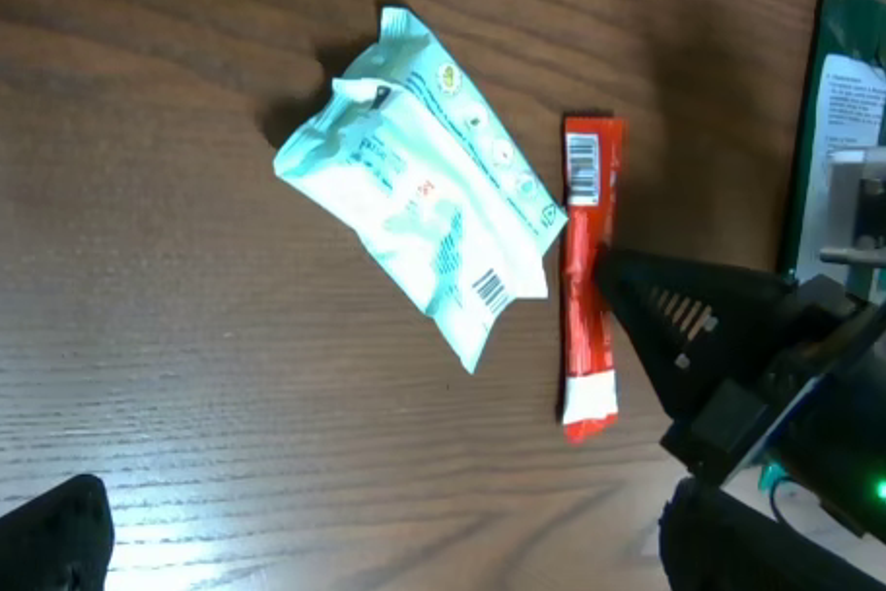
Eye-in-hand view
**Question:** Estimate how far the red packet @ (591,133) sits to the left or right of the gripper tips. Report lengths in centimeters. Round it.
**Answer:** Right: 10cm

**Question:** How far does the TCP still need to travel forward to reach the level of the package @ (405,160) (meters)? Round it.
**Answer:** Approx. 0.16m

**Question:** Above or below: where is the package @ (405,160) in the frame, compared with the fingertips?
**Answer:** Above

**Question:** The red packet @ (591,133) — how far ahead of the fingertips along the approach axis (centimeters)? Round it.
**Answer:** Approx. 23cm

